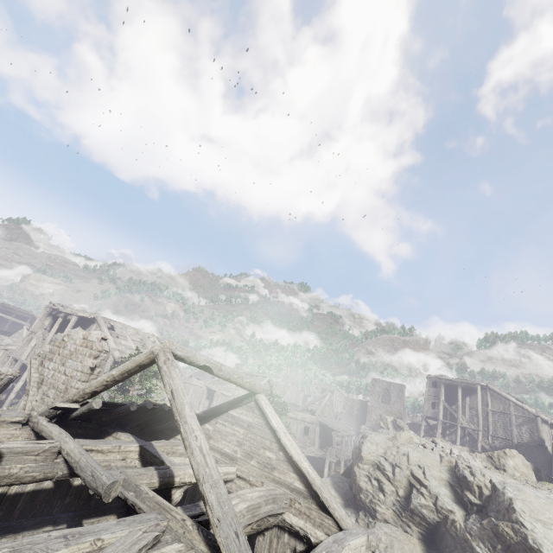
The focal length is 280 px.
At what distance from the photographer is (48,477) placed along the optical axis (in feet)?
22.7

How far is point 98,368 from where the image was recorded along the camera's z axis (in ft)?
37.7

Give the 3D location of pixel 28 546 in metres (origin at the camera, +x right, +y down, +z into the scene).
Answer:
(-3.28, 3.58, 3.66)

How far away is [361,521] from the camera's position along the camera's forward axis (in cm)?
1514

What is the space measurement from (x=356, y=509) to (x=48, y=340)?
29565 millimetres

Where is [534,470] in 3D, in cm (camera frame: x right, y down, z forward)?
(1637, 1231, 1755)

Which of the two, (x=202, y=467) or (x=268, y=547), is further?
(x=268, y=547)

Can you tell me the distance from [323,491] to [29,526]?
366 inches

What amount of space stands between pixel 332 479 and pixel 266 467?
41.6 feet

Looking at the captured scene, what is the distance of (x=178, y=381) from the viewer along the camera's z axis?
683 centimetres

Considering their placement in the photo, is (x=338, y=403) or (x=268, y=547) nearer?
(x=268, y=547)

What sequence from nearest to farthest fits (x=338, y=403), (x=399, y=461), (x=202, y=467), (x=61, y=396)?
(x=202, y=467) → (x=61, y=396) → (x=399, y=461) → (x=338, y=403)

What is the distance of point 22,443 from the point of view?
6648 millimetres

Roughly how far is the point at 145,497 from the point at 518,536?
13.7m

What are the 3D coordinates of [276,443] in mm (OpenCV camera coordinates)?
(-15, 5778, 9555)

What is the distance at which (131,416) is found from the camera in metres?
9.71

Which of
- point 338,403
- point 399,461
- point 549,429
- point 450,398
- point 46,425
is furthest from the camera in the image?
point 338,403

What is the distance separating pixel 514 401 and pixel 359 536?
127 feet

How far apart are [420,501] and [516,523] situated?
4.07m

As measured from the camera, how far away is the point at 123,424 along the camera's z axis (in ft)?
35.4

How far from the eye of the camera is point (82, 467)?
663cm

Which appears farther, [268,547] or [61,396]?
[61,396]

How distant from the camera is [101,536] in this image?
422 centimetres
